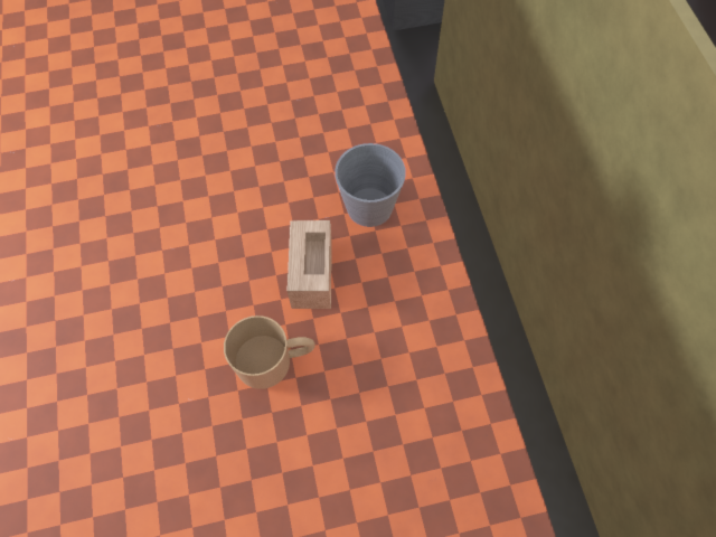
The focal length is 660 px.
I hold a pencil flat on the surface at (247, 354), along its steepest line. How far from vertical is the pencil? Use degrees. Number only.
90

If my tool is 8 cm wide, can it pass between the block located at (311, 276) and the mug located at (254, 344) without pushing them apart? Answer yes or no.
No

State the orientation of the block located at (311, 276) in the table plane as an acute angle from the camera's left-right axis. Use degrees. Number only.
90

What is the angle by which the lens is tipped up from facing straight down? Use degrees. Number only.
26

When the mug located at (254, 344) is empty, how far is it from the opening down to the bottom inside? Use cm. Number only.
5

